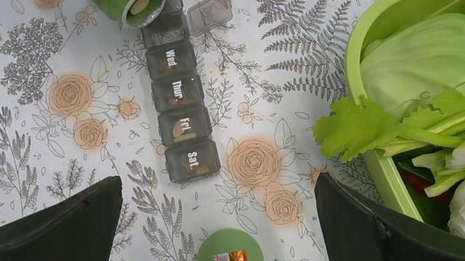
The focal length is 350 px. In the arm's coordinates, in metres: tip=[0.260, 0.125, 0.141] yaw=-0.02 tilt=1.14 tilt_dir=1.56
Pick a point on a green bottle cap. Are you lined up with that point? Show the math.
Green bottle cap: at (232, 250)
Where the gripper would land if it went straight down: (226, 208)
Offset right in the picture: about 0.005 m
Offset up in the picture: about -0.032 m
Picture right, in the arm's axes = (cos(yaw), sin(yaw)) = (cos(-0.02), sin(-0.02)) = (1.000, -0.020)
Picture up, in the arm's axes = (-sin(yaw), cos(yaw)) = (0.020, 1.000)
Move = offset right * picture right + offset up * picture up = 0.005 * (1.000, -0.020) + (-0.032) * (0.020, 1.000) = (0.004, -0.032) m
New position = tip + move = (0.260, 0.125) + (0.004, -0.032) = (0.264, 0.093) m
Length of the move = sqrt(0.004^2 + (-0.032)^2) = 0.032 m
Lined up (within 0.02 m)? 0.032 >= 0.02, so no
